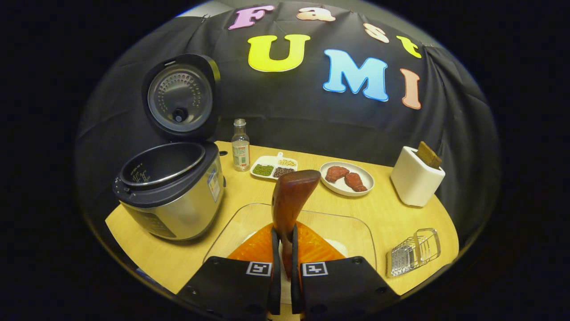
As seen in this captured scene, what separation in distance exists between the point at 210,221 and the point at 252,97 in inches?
26.53

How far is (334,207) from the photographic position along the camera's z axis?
0.37 metres

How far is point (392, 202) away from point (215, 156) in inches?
21.11

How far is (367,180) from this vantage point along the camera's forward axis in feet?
1.54

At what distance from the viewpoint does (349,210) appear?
35.4 centimetres

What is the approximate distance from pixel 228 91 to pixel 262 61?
0.26 m

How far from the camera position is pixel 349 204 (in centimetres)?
37.8

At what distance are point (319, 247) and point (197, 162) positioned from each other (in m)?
0.23

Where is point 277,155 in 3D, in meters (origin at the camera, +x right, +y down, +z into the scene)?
(-0.042, -0.040, 0.661)

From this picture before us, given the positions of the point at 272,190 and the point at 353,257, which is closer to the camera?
the point at 353,257

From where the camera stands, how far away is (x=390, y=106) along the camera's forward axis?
0.61m

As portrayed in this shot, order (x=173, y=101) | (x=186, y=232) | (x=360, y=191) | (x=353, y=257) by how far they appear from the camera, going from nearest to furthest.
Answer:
(x=353, y=257) → (x=186, y=232) → (x=173, y=101) → (x=360, y=191)

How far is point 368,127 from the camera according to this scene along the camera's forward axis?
0.69 metres

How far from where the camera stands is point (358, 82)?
586 millimetres

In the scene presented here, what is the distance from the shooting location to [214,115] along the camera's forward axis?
10.16 inches

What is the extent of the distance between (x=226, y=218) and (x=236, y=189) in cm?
12.8

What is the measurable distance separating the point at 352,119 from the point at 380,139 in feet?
0.76

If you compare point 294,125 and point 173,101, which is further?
point 294,125

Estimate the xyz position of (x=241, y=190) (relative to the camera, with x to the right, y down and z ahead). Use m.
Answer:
(-0.137, 0.092, 0.412)

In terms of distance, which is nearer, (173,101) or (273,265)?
(273,265)

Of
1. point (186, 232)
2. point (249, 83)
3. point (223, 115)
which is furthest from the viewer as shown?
point (223, 115)

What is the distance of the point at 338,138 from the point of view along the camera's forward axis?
73.7 cm

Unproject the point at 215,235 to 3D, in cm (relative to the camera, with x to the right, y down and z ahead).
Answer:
(-15.5, 17.7, 25.0)
